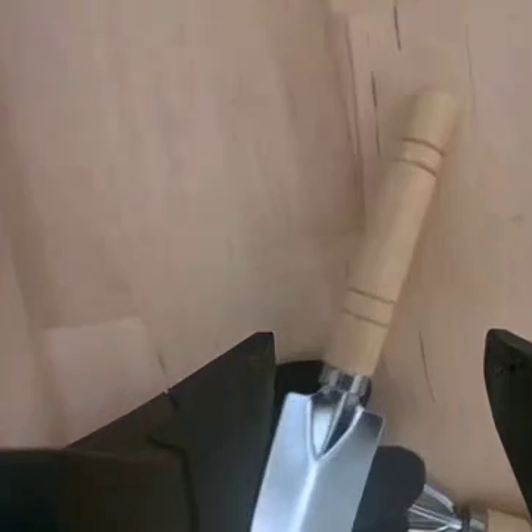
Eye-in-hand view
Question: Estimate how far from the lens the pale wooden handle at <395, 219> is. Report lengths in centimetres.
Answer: 15.7 centimetres

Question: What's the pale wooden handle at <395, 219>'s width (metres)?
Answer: 0.017 metres

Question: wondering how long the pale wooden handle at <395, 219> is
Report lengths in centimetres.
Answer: 9.6 centimetres

